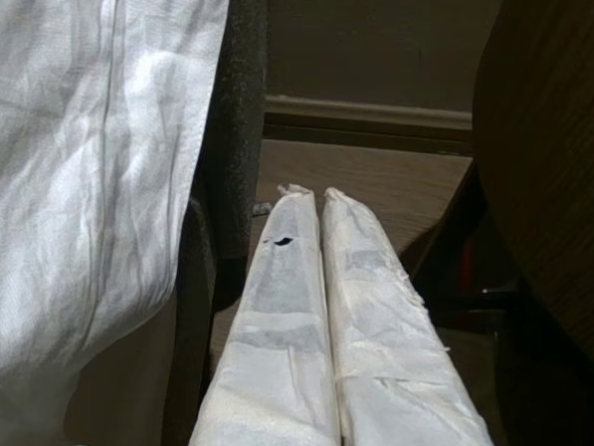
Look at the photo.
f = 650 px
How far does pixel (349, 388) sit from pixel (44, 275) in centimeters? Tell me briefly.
As the crow flies, pixel (44, 275) to pixel (349, 388) is 12.0 cm.
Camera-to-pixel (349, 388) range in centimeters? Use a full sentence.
From where the picture was taken, pixel (349, 388) is about 8.7 cm away.
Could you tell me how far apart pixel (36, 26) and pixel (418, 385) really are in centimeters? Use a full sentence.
Pixel (418, 385) lies at a distance from pixel (36, 26) of about 15.9 cm.
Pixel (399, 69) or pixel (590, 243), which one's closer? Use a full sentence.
For pixel (590, 243) versus pixel (399, 69), closer to the camera is pixel (590, 243).
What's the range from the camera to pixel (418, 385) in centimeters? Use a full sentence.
The distance between the camera and pixel (418, 385) comes out to 8.8 cm.
